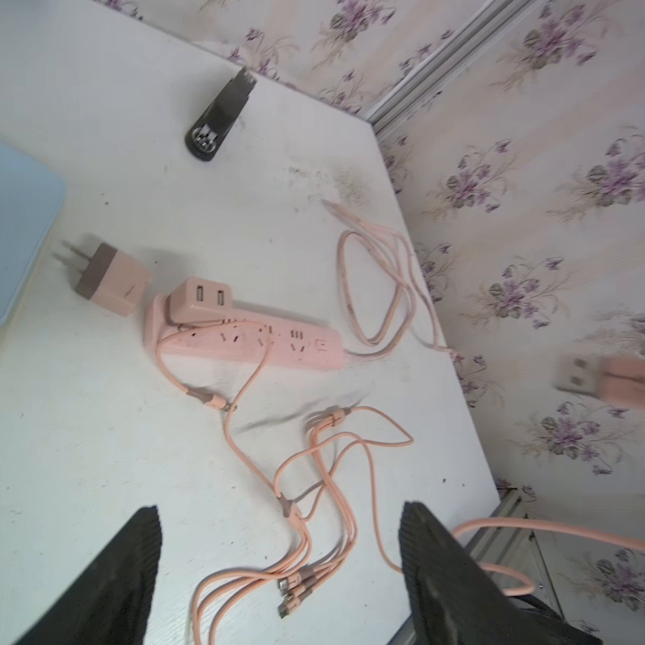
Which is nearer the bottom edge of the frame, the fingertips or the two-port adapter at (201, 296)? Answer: The fingertips are closer to the bottom edge than the two-port adapter at (201, 296).
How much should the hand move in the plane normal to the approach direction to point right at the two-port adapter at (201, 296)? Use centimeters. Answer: It's 6.4 centimeters left and 2.6 centimeters down.
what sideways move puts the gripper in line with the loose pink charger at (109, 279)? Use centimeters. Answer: Maybe 13.8 centimeters left.
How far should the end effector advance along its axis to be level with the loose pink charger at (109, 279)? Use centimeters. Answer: Roughly 20.8 centimeters ahead of the tips.
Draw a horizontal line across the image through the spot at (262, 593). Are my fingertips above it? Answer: Yes.
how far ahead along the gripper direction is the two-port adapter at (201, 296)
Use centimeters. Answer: Approximately 19.7 centimeters.
